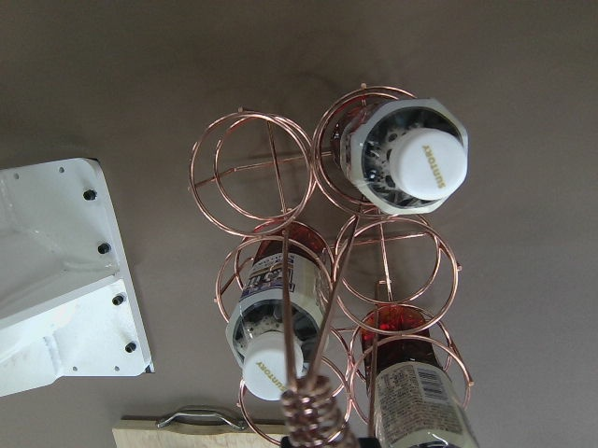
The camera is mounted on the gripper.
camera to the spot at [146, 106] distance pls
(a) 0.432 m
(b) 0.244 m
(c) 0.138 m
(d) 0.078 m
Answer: (a)
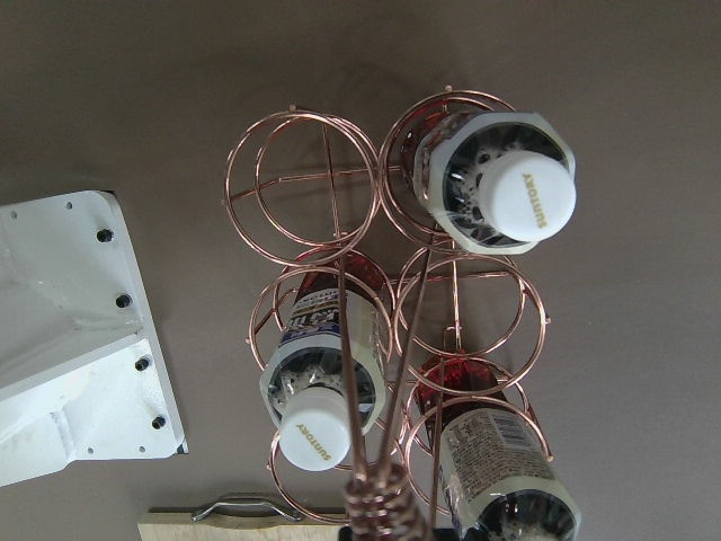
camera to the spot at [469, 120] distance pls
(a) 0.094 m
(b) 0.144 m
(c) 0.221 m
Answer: (c)
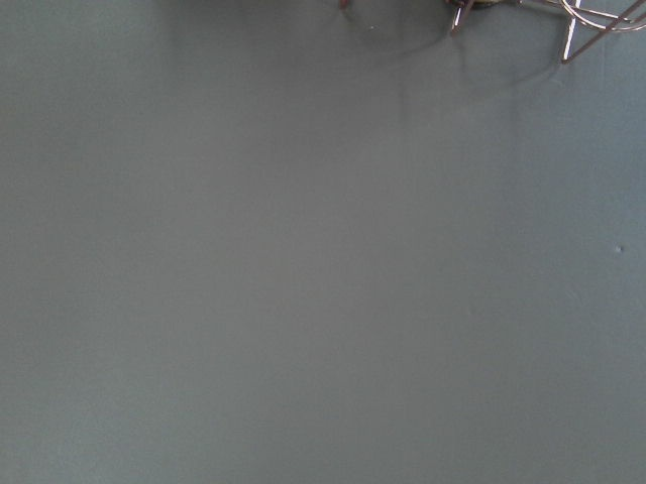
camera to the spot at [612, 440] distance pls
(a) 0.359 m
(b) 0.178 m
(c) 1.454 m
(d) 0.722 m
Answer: (a)
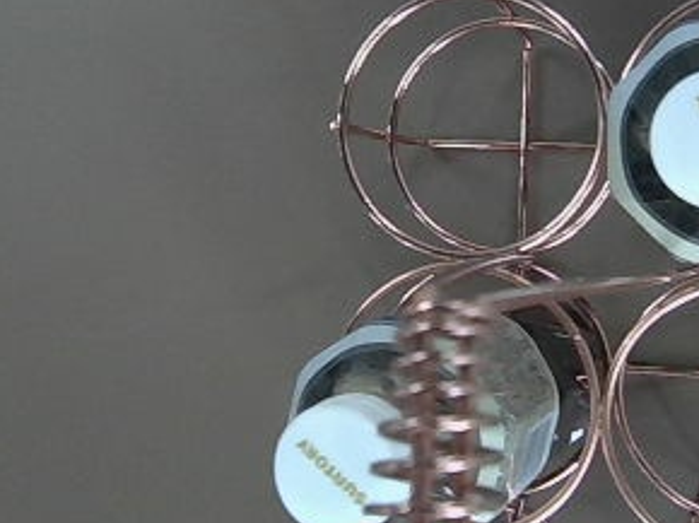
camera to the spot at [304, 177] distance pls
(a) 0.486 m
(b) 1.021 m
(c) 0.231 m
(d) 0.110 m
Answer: (a)
